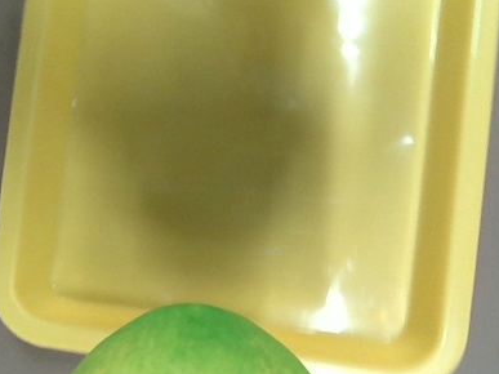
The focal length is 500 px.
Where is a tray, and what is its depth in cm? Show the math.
Location: (250, 128)
Opposite edges: (11, 112), (485, 160)
Size in the image = √((485 - 11)² + (160 - 112)²) = 476 px
Physical size ≈ 26.1 cm
Depth = focal length · physical size / size in the image = 500 · 26.1 / 476 = 27.4 cm
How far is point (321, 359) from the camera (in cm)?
26.7
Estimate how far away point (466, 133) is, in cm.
26.2
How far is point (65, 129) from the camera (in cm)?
30.6
